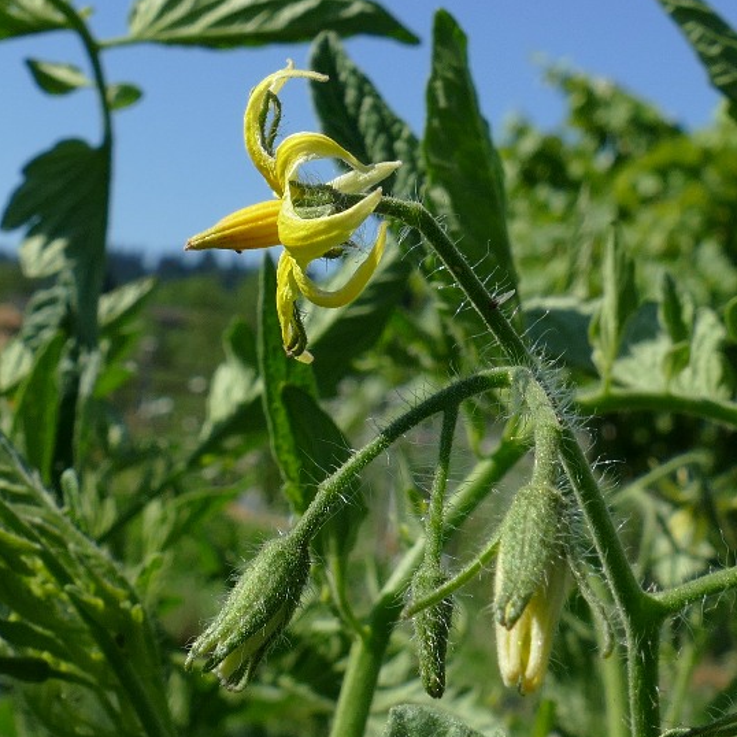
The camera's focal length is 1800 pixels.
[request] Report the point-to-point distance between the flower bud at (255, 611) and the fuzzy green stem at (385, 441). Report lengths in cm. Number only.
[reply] 2.0
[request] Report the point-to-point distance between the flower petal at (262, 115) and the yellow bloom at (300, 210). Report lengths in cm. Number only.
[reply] 1.1
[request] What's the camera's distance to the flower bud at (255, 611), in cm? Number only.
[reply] 16.1
